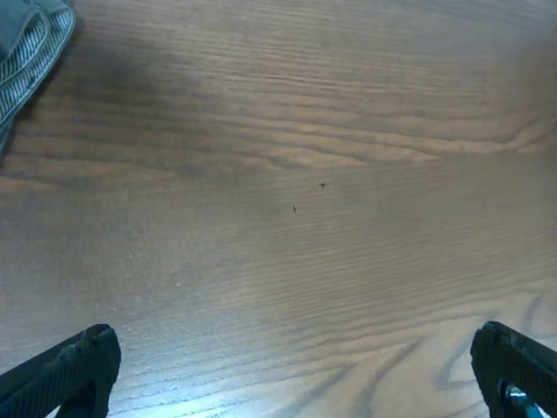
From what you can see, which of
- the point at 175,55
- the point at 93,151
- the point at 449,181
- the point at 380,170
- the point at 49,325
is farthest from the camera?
the point at 449,181

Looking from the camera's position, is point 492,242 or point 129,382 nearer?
point 129,382

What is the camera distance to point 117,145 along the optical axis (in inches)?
11.54

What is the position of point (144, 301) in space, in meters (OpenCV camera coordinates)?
(-0.097, 0.067, 0.278)

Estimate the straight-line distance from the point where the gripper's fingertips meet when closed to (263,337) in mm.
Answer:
222

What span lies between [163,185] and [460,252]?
0.315 meters

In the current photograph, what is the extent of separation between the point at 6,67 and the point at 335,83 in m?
0.274

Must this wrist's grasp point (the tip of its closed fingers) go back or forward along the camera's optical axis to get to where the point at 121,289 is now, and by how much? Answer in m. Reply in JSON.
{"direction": "forward", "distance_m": 0.179}

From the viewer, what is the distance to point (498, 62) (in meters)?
0.499

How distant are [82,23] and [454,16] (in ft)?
1.440

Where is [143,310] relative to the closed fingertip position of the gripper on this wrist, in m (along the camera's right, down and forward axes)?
(-0.101, 0.040, 0.181)

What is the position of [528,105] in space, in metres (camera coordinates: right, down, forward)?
(0.351, -0.146, 0.507)

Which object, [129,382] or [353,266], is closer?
[129,382]

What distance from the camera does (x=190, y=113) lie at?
32.0 centimetres

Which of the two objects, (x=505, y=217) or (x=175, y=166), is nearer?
(x=175, y=166)

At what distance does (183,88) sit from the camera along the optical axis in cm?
32.2

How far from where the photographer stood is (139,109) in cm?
30.5

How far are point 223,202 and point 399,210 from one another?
183 millimetres

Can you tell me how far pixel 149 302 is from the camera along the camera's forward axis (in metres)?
0.279

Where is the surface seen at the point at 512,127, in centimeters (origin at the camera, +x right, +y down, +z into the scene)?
(31.0, -10.9, 48.2)

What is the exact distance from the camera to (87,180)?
0.919ft

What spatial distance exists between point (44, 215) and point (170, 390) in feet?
0.495

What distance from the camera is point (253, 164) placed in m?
0.332

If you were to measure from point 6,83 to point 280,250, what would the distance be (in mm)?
219

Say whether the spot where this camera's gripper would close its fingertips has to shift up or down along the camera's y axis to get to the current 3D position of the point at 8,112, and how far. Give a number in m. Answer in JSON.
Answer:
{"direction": "up", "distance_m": 0.093}

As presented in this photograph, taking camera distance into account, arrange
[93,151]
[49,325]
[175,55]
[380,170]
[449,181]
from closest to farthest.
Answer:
[49,325], [93,151], [175,55], [380,170], [449,181]

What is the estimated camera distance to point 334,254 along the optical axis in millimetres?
344
